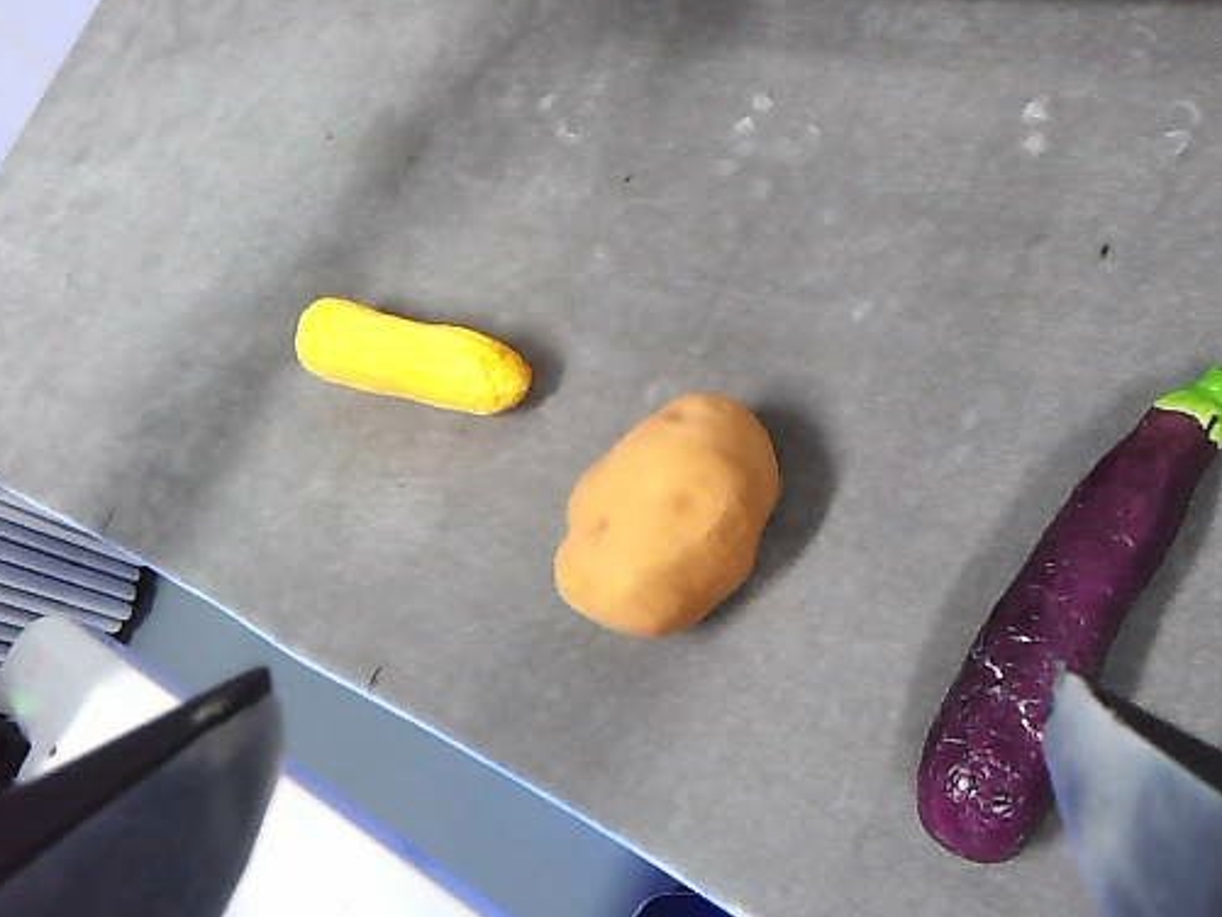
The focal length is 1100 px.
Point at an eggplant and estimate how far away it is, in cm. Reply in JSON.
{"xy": [981, 791], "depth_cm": 30.7}
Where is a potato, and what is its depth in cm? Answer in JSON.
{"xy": [667, 518], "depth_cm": 36.3}
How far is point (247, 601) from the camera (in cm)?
52.1
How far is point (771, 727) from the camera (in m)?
0.378
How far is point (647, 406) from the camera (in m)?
0.453
